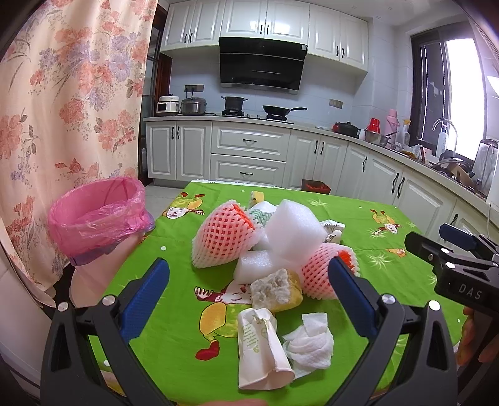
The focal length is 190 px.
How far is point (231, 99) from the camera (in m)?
1.771
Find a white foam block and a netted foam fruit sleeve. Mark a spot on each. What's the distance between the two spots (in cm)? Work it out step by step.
White foam block: at (295, 233), depth ≈ 22.9 cm
Netted foam fruit sleeve: at (227, 233), depth ≈ 26.5 cm
Difference across the image ≈ 8.6 cm
Depth difference = 26.5 − 22.9 = 3.6 cm
Total distance = √(difference across the image² + depth difference²) = √(8.6² + 3.6²) = 9.3 cm
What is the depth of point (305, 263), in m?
0.252
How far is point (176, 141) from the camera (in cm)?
178.5
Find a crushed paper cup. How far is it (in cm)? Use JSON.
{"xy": [264, 364], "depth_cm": 14.7}
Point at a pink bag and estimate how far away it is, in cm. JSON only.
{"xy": [99, 213], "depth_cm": 25.0}
